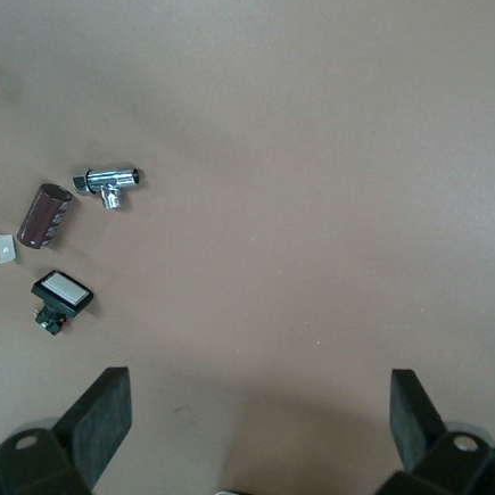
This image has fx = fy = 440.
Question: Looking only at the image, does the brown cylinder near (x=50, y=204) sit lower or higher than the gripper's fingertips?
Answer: higher

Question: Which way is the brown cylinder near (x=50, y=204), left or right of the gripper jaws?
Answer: left

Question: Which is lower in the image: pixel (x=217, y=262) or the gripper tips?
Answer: the gripper tips

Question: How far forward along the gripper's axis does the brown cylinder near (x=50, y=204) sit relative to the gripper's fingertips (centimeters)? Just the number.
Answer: 26.4

